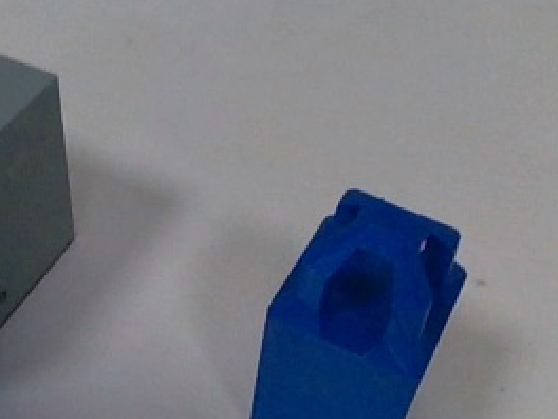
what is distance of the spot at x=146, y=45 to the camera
Roughly 43.9 centimeters from the viewpoint.
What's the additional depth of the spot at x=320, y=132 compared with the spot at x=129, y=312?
Looks like 8.8 centimeters.
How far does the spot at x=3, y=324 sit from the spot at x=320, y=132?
Around 17.5 centimeters.
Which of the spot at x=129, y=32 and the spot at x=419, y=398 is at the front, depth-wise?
The spot at x=419, y=398 is the nearer one.
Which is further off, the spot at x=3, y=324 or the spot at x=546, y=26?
The spot at x=546, y=26 lies farther out.
